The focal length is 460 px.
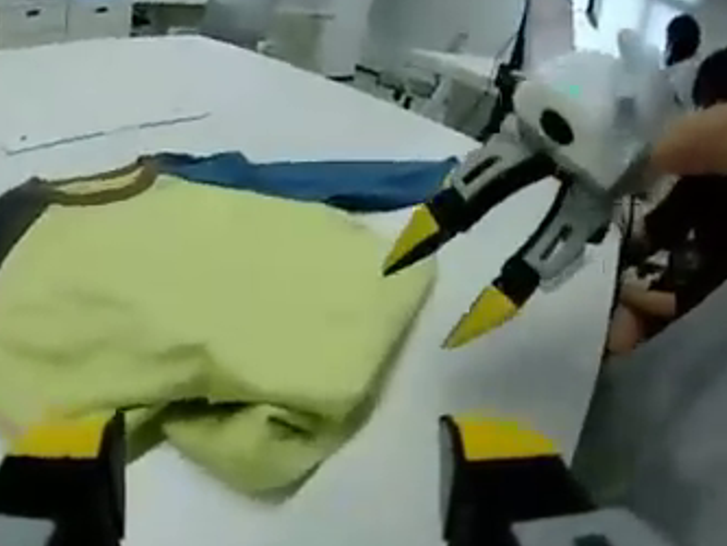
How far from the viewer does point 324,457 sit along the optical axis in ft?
0.78

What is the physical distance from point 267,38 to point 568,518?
10.172 feet

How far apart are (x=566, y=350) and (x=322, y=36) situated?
14.467 ft

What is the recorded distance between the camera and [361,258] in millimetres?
394

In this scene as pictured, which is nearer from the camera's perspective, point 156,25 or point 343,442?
point 343,442

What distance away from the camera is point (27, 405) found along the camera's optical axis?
18.6 centimetres

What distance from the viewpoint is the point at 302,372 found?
0.827 feet

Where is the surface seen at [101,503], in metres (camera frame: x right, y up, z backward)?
(-0.048, -0.047, -0.072)

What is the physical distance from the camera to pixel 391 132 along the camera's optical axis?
0.76 m

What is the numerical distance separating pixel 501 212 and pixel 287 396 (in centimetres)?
45.0

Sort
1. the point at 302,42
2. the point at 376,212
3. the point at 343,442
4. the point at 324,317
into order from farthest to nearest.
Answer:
the point at 302,42, the point at 376,212, the point at 324,317, the point at 343,442

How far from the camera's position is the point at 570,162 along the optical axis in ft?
0.77

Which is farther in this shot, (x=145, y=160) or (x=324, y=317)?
(x=145, y=160)

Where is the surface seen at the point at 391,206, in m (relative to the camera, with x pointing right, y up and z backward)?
(0.032, 0.073, -0.508)

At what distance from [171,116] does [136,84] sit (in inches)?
6.82

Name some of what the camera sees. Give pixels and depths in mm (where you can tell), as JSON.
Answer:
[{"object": "thin white strip", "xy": [103, 125], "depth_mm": 497}, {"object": "blue sleeve", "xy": [311, 177], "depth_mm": 506}, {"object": "person", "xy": [712, 162]}]

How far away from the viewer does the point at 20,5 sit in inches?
59.46

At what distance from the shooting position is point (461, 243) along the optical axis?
487mm
